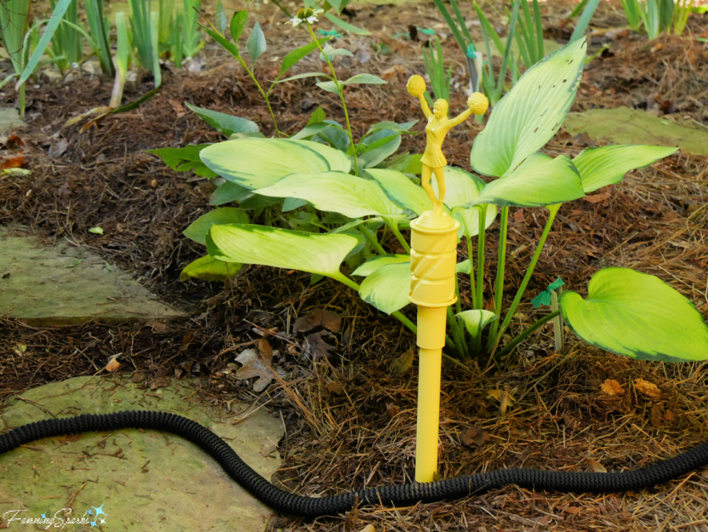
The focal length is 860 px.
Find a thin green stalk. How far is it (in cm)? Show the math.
Pixel: (529, 274)
Endpoints: (492, 353), (559, 203)
Apparent size = √((559 - 492)² + (353 - 203)²) = 164 px
Real size ≈ 18.9 cm
Depth = focal length × real size / apparent size = 860 × 18.9 / 164 = 99.1 cm
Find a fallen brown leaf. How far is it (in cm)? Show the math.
Pixel: (255, 369)
Endpoints: (239, 354), (269, 383)
Apparent size = √((269 - 239)² + (383 - 354)²) = 42 px
Real size ≈ 5.3 cm
Depth = focal length × real size / apparent size = 860 × 5.3 / 42 = 108.5 cm
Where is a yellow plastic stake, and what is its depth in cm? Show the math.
Pixel: (433, 274)
Endpoints: (424, 81), (424, 481)
Apparent size = 481 - 81 = 400 px
Real size ≈ 36.0 cm
Depth = focal length × real size / apparent size = 860 × 36.0 / 400 = 77.4 cm
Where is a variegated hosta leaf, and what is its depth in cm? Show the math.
Pixel: (281, 247)
Endpoints: (207, 240), (346, 254)
Apparent size = √((346 - 207)² + (254 - 240)²) = 140 px
Real size ≈ 14.1 cm
Depth = focal length × real size / apparent size = 860 × 14.1 / 140 = 86.6 cm
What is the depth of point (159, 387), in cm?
103.8
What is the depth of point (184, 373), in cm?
107.1
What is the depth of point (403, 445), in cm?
94.1
